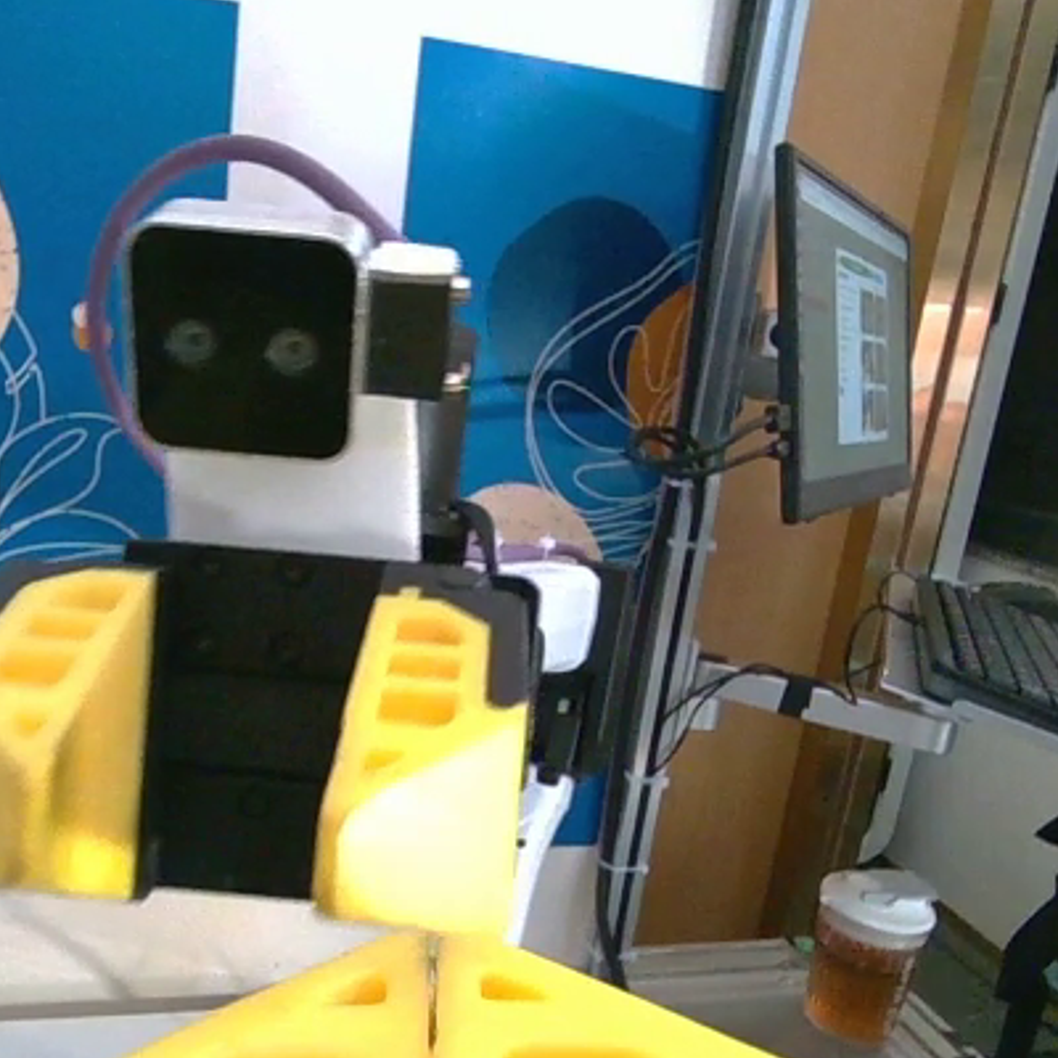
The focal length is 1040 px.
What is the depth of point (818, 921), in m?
0.891
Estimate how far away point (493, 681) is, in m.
0.157
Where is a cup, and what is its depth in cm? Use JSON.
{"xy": [874, 913], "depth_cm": 85.2}
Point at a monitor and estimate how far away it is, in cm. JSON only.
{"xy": [845, 257], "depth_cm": 72.3}
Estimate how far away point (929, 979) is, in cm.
237.8
